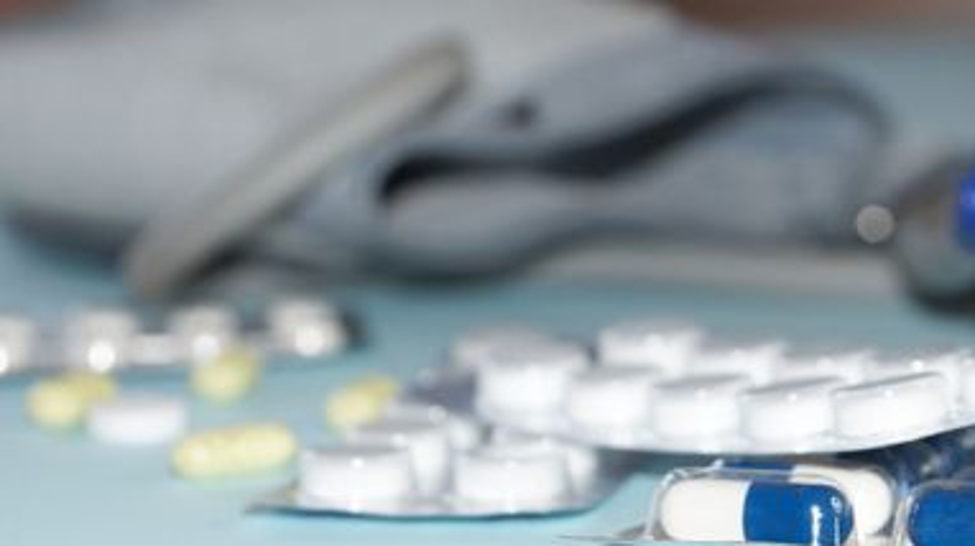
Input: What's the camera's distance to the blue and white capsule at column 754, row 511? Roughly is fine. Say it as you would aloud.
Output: Thirty-two centimetres.
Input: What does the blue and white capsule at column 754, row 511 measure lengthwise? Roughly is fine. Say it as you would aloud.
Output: Two centimetres.
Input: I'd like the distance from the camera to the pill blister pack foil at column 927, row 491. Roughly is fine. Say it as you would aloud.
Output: Thirty-two centimetres.
